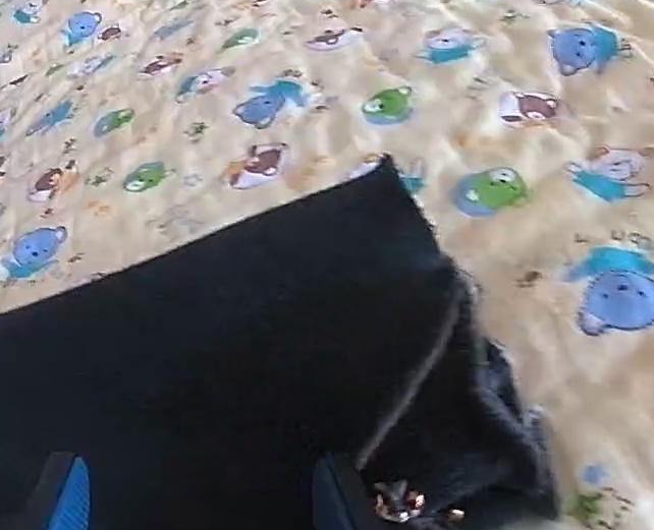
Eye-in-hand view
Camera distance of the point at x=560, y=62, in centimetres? 25.3
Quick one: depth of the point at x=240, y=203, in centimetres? 24.6
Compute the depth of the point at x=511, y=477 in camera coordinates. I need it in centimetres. 11.8
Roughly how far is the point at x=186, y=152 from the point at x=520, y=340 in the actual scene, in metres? 0.187
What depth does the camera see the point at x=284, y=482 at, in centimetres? 12.9
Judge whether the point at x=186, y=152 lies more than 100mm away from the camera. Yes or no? Yes
